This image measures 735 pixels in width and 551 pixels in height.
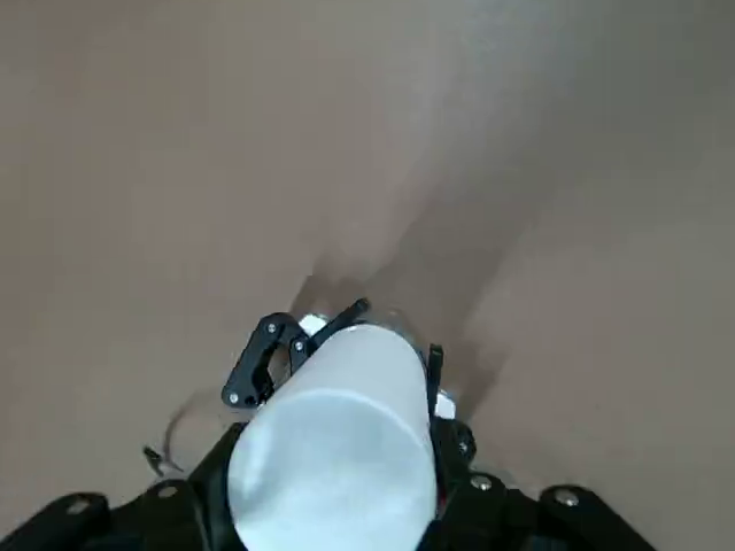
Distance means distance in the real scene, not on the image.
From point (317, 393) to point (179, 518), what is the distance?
0.050m

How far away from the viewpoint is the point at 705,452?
11.28 inches

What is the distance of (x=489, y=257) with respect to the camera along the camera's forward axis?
29.0 centimetres

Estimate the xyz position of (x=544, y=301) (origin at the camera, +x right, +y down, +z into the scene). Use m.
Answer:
(0.114, 0.016, 0.288)

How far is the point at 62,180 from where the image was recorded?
0.320 meters

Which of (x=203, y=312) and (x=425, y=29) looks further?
(x=203, y=312)

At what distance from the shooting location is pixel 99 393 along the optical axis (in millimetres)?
333

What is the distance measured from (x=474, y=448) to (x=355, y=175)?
200 mm

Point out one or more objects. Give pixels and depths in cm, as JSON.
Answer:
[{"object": "white lid", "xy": [334, 483], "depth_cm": 13.3}]

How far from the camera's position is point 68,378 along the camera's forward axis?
1.098 ft

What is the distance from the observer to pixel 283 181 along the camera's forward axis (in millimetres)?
300

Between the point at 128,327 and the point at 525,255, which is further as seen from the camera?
the point at 128,327

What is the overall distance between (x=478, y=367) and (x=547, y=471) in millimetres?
85

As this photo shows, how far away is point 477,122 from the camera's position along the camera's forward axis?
0.282 meters

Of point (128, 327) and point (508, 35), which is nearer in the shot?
point (508, 35)

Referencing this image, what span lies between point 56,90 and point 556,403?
1.342 ft

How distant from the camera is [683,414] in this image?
0.937 ft

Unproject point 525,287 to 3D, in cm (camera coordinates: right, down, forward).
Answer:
(10.2, 0.7, 28.9)
